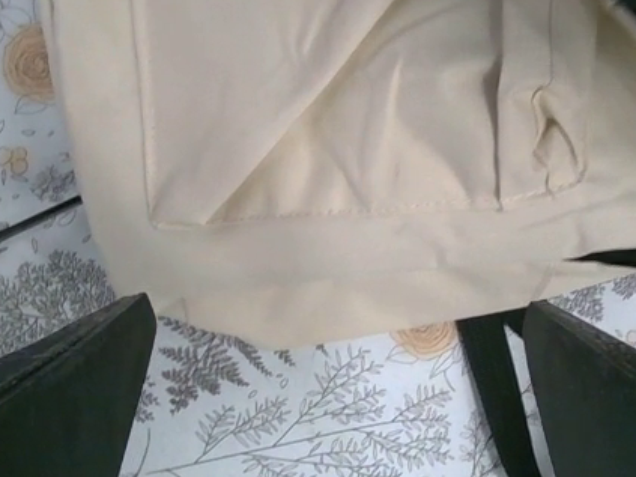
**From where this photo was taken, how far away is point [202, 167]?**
0.257 m

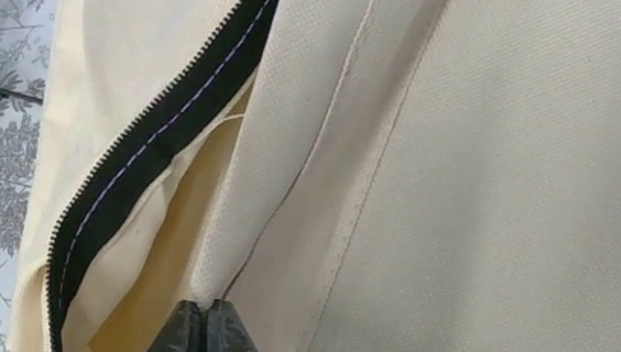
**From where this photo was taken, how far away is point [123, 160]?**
0.178 m

